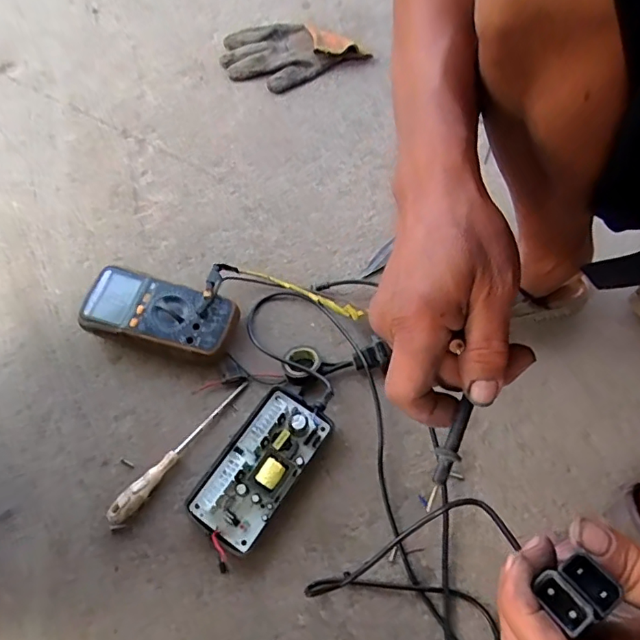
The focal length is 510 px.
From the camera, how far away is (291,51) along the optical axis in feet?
2.751

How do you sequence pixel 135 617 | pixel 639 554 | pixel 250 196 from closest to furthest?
pixel 639 554 < pixel 135 617 < pixel 250 196

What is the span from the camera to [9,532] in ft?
1.822

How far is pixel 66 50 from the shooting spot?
32.99 inches

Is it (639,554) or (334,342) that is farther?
(334,342)

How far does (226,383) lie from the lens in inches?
24.47

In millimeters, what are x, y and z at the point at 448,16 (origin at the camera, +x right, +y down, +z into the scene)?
(83, -196, 328)

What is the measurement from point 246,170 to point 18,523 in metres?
0.541

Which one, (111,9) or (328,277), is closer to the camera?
(328,277)

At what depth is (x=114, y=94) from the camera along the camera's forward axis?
825 millimetres

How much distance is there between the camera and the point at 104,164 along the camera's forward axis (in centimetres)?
77.8

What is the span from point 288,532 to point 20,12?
0.940 m

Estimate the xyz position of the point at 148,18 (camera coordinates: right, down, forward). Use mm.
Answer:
(-300, -528, 889)

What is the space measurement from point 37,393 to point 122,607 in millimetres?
271

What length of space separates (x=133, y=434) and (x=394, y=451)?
0.304 metres

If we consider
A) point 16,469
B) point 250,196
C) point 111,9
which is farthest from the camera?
point 111,9

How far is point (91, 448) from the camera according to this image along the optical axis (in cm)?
59.3

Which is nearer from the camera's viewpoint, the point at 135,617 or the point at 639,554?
the point at 639,554

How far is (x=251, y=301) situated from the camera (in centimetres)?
67.0

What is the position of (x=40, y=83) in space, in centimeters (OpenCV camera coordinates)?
(-46.0, -38.9, 83.5)

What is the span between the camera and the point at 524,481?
0.555 m

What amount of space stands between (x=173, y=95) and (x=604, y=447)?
790mm

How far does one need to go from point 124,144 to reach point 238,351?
0.406 meters
